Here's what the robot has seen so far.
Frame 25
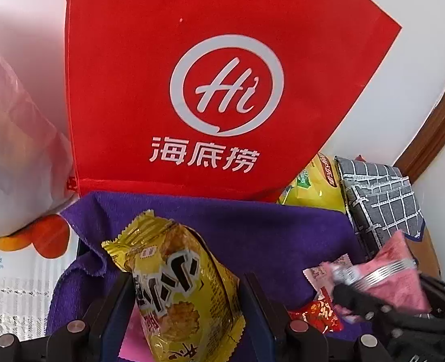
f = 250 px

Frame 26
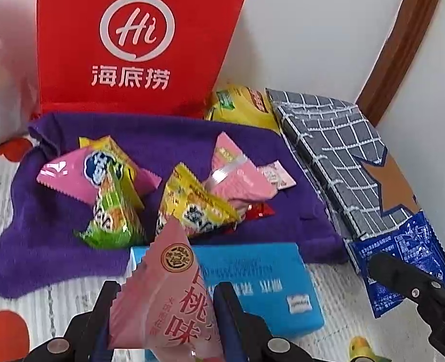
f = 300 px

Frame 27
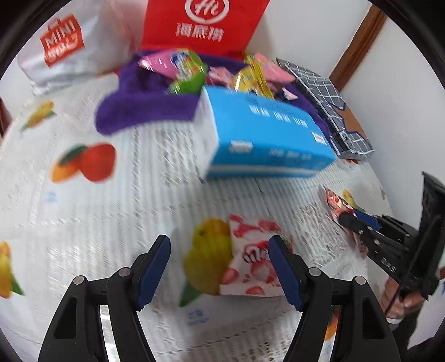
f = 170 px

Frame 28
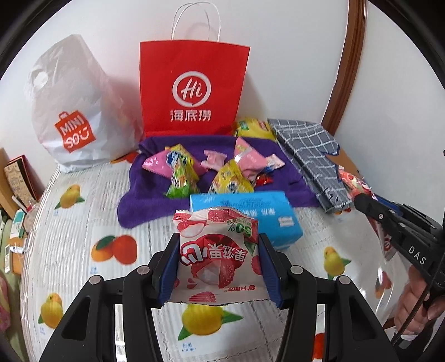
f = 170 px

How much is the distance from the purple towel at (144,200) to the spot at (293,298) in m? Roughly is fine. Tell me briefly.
Estimated: 0.24 metres.
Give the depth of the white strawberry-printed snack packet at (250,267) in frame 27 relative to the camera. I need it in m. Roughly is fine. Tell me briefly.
It's 0.12 metres away.
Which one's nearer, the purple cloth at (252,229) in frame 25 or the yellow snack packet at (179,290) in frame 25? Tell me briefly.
That would be the yellow snack packet.
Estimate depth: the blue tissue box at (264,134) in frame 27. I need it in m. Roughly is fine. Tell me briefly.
About 0.14 metres.
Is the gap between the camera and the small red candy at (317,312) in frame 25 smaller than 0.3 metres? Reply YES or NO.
YES.
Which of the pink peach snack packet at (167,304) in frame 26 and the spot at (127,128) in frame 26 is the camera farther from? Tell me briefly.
Probably the spot at (127,128) in frame 26.
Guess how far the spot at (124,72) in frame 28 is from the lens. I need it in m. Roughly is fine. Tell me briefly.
Estimated at 0.32 metres.
